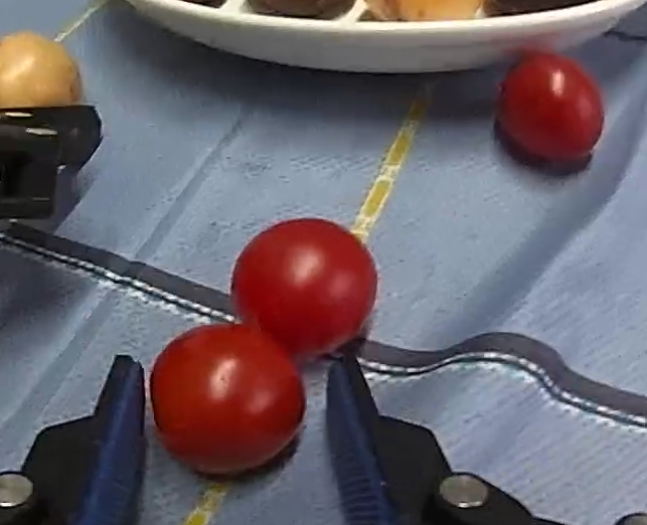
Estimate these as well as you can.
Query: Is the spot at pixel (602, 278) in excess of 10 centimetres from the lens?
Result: Yes
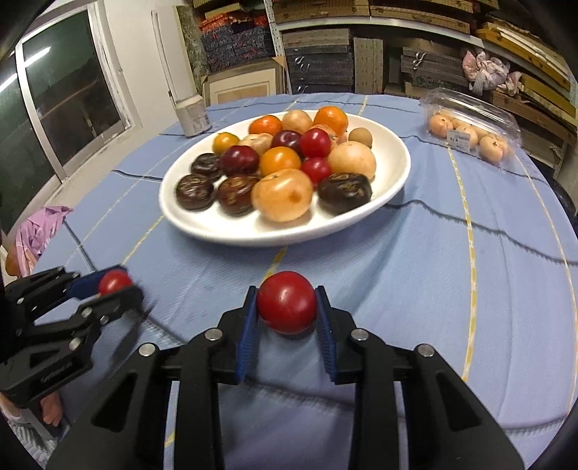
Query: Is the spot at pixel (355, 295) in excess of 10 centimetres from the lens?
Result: Yes
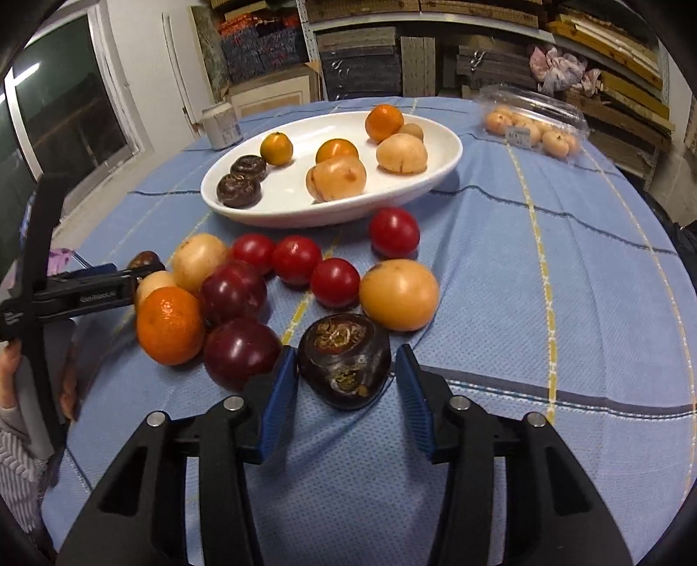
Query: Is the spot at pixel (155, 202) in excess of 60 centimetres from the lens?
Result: No
